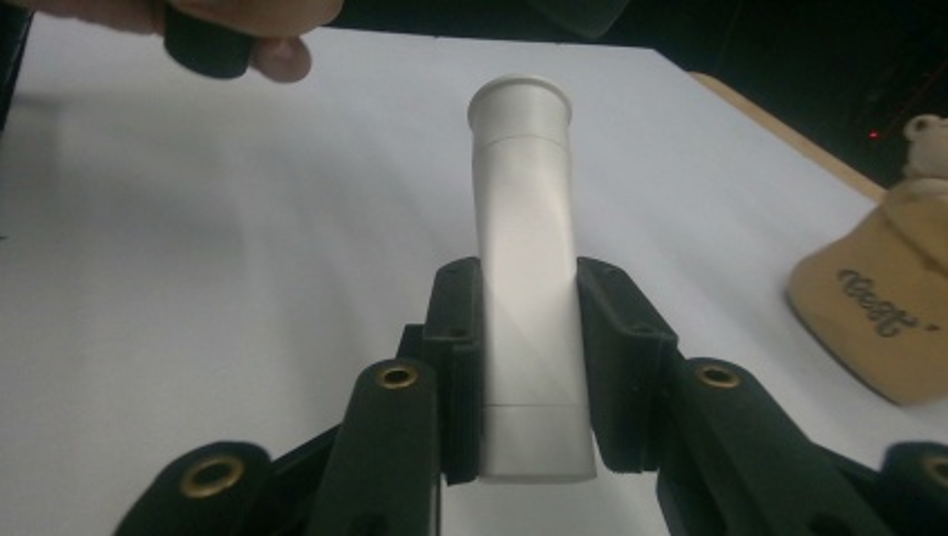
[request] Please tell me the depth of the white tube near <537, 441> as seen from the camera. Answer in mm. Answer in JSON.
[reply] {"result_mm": 72}
